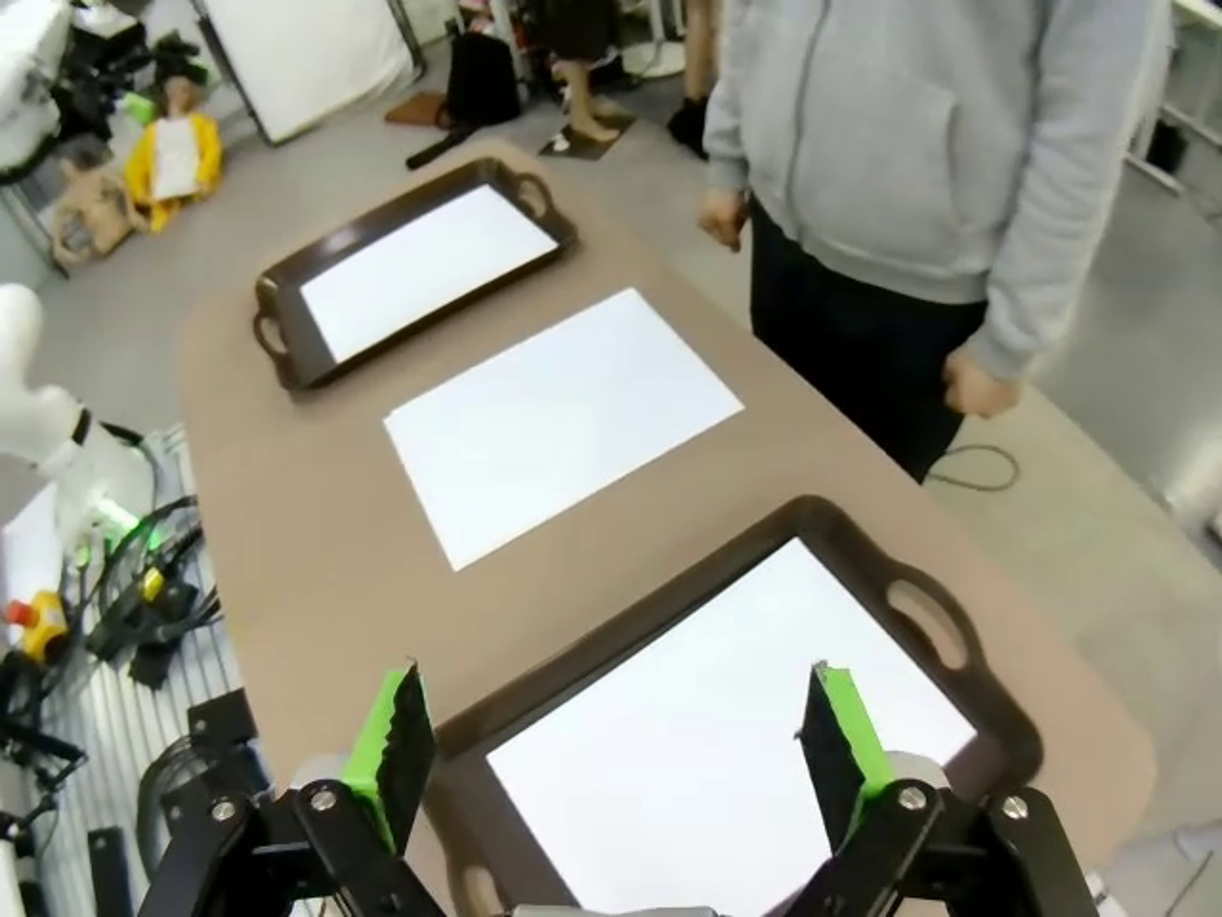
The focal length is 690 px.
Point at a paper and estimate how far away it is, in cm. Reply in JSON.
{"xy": [579, 405], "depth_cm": 66.5}
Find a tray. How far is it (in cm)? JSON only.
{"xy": [291, 339], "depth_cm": 79.5}
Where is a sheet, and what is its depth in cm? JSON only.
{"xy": [472, 239], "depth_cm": 84.0}
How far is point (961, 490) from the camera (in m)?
1.52
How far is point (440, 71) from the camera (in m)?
3.44
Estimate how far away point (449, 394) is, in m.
0.70
